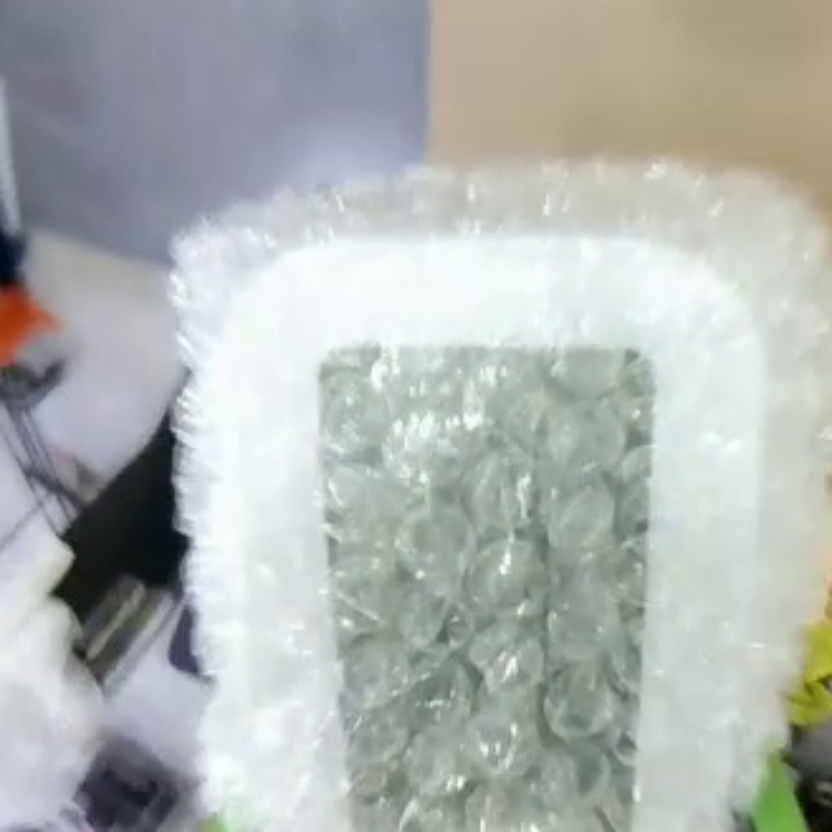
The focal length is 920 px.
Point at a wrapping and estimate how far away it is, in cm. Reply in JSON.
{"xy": [512, 413], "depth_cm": 9.9}
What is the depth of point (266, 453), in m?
0.102
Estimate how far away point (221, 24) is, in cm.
165.0
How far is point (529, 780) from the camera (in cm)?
11.1
